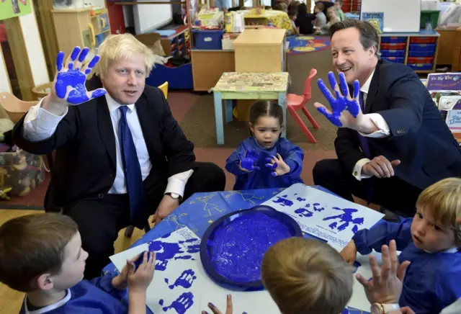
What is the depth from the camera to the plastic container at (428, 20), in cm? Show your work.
Opposite edges: (420, 18), (438, 18)
Actual size across the line of sight ≈ 22.5 cm
Apparent size = 438 − 420 = 18 px
Focal length ≈ 410 px
Distance from the camera = focal length × actual size ÷ apparent size = 410 × 22.5 ÷ 18 = 512.5 cm
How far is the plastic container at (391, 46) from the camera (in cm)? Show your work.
Opposite edges: (380, 46), (405, 46)
Actual size across the line of sight ≈ 29.7 cm
Apparent size = 405 − 380 = 25 px
Distance from the camera = focal length × actual size ÷ apparent size = 410 × 29.7 ÷ 25 = 487.1 cm
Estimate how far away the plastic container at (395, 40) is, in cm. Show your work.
Opposite edges: (380, 39), (406, 39)
Actual size across the line of sight ≈ 30.0 cm
Apparent size = 406 − 380 = 26 px
Distance from the camera = focal length × actual size ÷ apparent size = 410 × 30.0 ÷ 26 = 473.1 cm
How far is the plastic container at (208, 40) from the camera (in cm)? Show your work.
Opposite edges: (192, 39), (222, 40)
Actual size across the line of sight ≈ 30.8 cm
Apparent size = √((222 − 192)² + (40 − 39)²) = 30 px
Distance from the camera = focal length × actual size ÷ apparent size = 410 × 30.8 ÷ 30 = 420.9 cm
